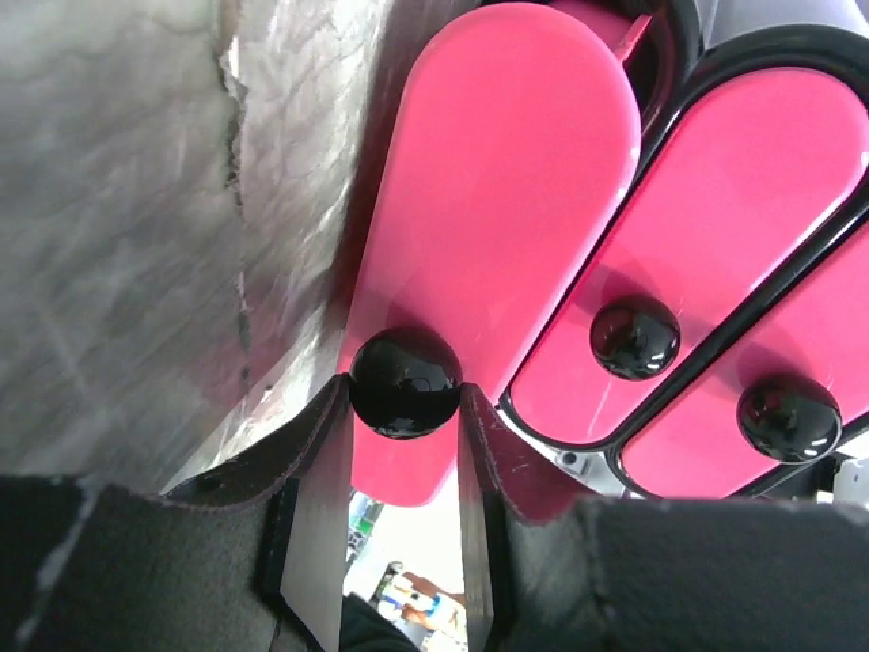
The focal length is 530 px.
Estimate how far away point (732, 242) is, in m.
0.165
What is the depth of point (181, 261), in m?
0.084
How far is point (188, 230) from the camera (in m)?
0.081
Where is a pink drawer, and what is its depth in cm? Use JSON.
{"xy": [765, 156], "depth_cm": 14.3}
